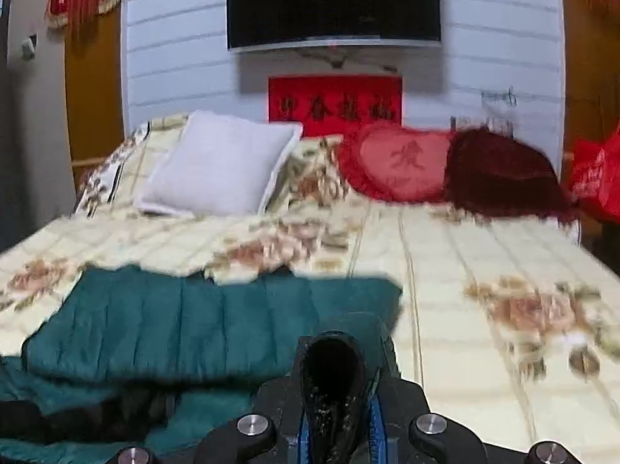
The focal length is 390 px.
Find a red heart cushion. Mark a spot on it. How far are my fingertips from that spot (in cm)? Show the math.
Where the fingertips would meet: at (334, 356), depth ≈ 12.9 cm
Red heart cushion: at (401, 167), depth ≈ 124.2 cm
Forward = object depth - fingertip depth = 124.2 - 12.9 = 111.3 cm
Right of the fingertips ≈ 22.7 cm
Down from the fingertips ≈ -30.4 cm
Straight-line distance = sqrt(forward^2 + right^2 + down^2) = sqrt(111.3^2 + 22.7^2 + (-30.4)^2) = 117.6 cm
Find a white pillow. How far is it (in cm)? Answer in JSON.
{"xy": [217, 164], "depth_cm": 106.2}
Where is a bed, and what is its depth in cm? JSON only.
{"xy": [548, 356], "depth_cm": 40.6}
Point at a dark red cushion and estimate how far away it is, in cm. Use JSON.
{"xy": [501, 180], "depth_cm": 121.0}
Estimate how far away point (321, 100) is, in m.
1.335
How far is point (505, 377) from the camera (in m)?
0.382
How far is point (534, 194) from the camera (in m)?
1.158
